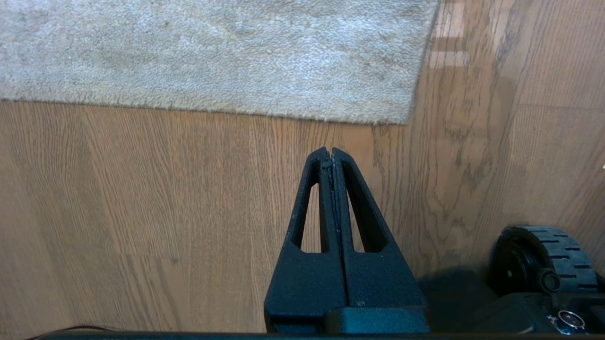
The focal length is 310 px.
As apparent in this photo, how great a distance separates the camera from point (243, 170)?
0.491 m

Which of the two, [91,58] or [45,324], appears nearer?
[91,58]

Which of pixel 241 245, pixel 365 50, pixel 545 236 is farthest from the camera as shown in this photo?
pixel 241 245

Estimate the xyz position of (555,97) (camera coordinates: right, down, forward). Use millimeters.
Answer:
(356, -113, 421)

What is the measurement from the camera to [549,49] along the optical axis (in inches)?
15.61

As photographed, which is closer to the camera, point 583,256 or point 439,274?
point 583,256

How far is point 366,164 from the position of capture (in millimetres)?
480

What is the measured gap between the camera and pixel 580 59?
400mm

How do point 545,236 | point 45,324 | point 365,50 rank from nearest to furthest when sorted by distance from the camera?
point 365,50 → point 545,236 → point 45,324

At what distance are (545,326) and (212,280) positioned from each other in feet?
1.696

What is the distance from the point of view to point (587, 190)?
47.8 centimetres

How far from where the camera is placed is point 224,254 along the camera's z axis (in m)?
0.566

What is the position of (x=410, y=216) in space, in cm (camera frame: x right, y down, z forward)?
(18.5, 6.7, 51.5)

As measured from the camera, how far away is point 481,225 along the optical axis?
516 mm

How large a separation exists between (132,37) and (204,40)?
99mm

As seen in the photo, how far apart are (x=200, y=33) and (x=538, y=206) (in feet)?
1.917

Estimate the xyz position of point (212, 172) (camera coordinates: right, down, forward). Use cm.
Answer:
(-14.5, -0.8, 49.4)

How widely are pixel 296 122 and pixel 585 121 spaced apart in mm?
420

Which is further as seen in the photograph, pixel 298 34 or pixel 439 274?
pixel 439 274

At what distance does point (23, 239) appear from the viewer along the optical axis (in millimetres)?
579

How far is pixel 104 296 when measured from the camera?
63.3 centimetres

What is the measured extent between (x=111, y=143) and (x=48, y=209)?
202 millimetres

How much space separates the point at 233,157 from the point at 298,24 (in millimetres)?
218
